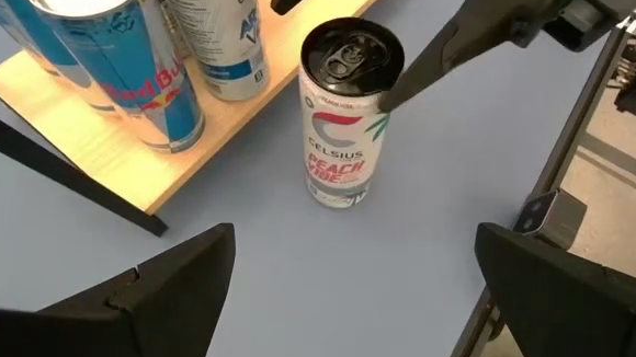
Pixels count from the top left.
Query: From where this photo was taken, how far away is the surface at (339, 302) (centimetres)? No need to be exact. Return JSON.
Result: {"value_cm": 27}
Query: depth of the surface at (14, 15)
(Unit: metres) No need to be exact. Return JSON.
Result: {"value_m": 0.19}
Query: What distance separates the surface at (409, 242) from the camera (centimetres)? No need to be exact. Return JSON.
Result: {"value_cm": 29}
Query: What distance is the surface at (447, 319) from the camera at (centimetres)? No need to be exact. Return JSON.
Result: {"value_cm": 27}
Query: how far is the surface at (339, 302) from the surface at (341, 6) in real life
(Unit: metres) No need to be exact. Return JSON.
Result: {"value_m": 0.27}
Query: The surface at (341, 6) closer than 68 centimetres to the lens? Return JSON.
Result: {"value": true}
